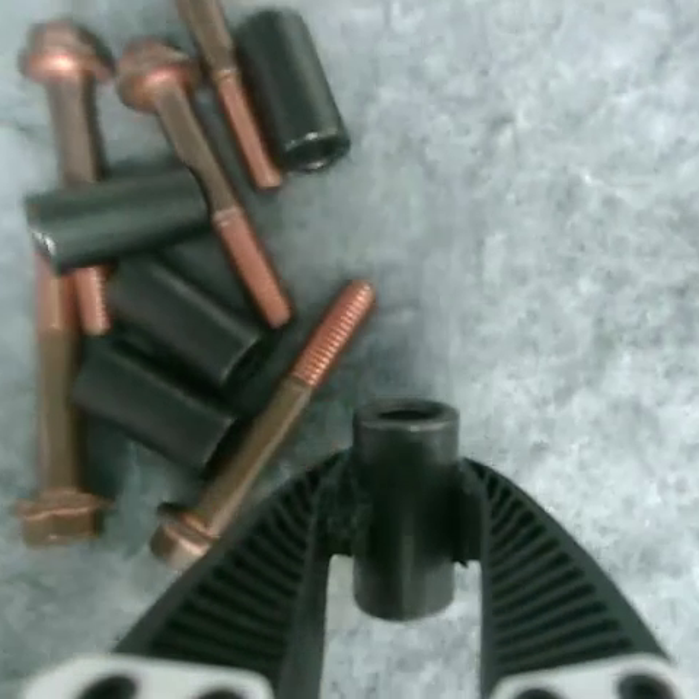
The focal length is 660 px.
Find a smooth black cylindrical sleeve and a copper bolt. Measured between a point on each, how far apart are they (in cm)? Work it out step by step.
Smooth black cylindrical sleeve: at (278, 57), depth ≈ 15.1 cm
Copper bolt: at (184, 535), depth ≈ 13.6 cm
Offset across the image ≈ 10.6 cm
Depth offset = 15.1 - 13.6 = 1.5 cm
Distance = √(offset across the image² + depth offset²) = √(10.6² + 1.5²) = 10.7 cm
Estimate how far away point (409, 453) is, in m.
0.112
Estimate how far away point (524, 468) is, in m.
0.150
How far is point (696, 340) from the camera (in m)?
0.155
